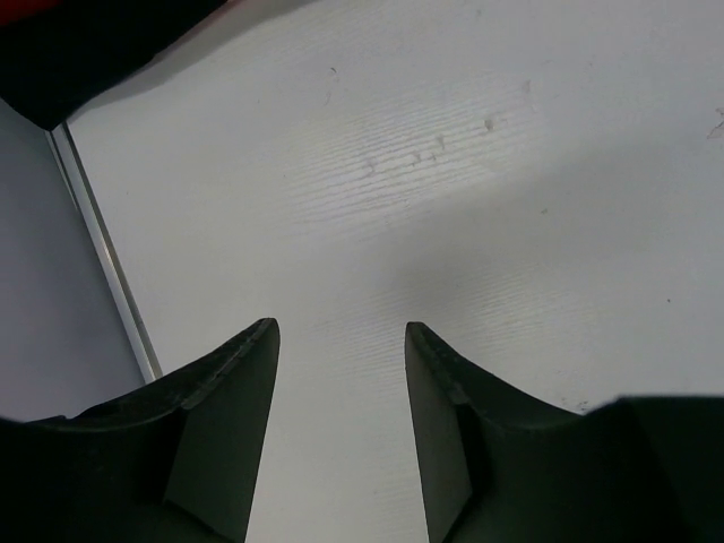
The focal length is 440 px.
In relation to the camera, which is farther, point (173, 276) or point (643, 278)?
point (173, 276)

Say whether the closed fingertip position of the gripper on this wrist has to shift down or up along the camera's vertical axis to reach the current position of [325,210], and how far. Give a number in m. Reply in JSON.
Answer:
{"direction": "up", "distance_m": 0.062}

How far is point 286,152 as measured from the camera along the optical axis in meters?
0.29

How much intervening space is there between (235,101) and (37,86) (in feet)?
0.41

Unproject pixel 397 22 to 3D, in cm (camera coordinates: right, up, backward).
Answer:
(2.4, 15.5, -26.4)

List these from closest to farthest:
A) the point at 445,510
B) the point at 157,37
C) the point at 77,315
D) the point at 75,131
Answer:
the point at 445,510 → the point at 157,37 → the point at 75,131 → the point at 77,315

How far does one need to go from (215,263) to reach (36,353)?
0.14m

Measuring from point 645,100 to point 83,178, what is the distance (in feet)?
1.23

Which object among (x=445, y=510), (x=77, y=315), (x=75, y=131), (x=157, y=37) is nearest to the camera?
(x=445, y=510)

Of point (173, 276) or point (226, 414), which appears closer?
point (226, 414)

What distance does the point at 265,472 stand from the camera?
0.34m

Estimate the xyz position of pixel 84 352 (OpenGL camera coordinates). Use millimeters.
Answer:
(-212, -57, -340)

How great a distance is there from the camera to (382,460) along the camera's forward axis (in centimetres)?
32.0

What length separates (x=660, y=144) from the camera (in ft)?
0.83

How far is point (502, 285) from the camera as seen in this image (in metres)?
0.28

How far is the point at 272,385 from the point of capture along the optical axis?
14.7 centimetres

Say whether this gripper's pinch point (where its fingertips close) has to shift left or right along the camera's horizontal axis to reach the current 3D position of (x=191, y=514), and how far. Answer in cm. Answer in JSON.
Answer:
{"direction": "left", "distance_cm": 2.3}

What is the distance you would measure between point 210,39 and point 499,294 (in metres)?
0.25

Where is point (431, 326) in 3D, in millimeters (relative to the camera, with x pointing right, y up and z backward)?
(49, -32, -295)

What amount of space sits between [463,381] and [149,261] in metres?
0.29

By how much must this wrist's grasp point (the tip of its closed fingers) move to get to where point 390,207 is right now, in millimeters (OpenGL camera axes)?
(27, 63, -136)

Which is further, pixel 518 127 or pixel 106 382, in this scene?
pixel 106 382

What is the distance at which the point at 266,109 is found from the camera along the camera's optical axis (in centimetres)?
28.7

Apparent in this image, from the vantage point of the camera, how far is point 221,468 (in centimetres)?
9.1

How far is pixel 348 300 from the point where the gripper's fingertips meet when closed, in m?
0.15

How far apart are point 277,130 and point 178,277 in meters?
0.13

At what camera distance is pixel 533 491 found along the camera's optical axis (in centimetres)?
5.5
